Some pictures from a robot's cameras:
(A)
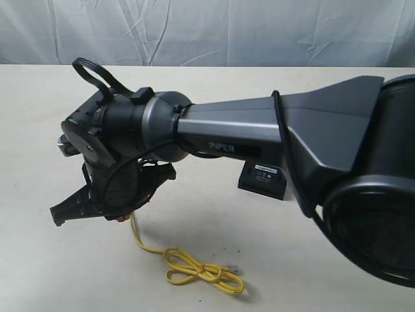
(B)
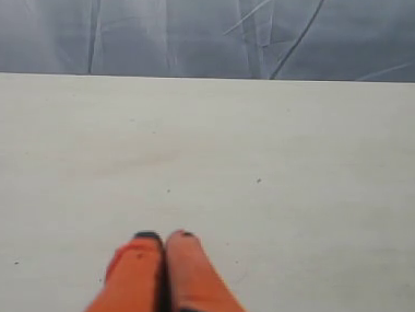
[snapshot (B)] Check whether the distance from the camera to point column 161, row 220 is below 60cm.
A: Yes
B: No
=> A
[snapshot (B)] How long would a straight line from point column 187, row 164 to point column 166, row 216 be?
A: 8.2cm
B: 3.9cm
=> A
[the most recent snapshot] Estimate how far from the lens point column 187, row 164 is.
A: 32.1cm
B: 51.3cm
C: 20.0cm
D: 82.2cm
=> B
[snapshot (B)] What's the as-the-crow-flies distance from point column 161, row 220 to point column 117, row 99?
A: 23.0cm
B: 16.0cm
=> A
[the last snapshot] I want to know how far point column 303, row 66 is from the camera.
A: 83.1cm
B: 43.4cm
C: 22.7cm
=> A
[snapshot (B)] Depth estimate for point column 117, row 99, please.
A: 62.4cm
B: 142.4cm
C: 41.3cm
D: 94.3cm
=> A
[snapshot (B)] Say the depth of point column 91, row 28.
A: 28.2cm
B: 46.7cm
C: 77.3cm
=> C
